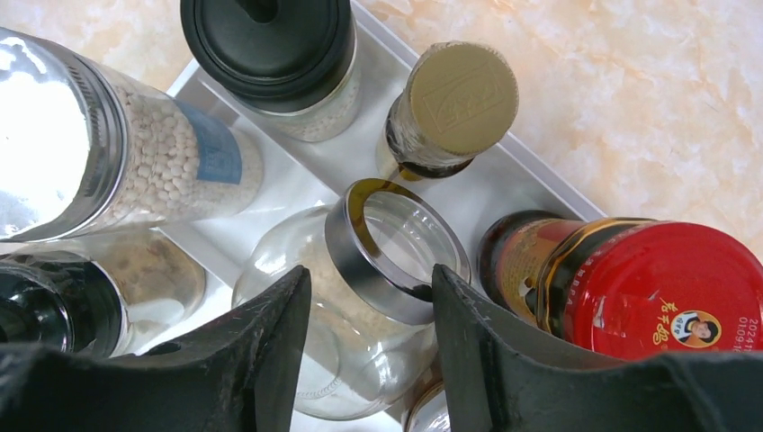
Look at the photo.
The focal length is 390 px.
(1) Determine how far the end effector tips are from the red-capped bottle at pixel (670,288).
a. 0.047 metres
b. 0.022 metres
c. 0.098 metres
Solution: c
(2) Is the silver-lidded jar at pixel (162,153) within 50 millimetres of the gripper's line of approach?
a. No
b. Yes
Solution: a
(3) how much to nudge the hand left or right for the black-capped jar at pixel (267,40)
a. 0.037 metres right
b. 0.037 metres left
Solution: b
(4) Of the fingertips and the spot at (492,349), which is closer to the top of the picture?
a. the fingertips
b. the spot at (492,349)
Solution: a
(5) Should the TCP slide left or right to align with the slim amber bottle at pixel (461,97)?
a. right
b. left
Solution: a
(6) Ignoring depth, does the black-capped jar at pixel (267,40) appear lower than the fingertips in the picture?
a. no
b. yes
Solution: a
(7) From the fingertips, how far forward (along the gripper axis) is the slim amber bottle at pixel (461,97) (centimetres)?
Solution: 0.6 centimetres
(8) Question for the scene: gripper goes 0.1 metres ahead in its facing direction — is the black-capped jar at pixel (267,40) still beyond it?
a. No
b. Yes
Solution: a
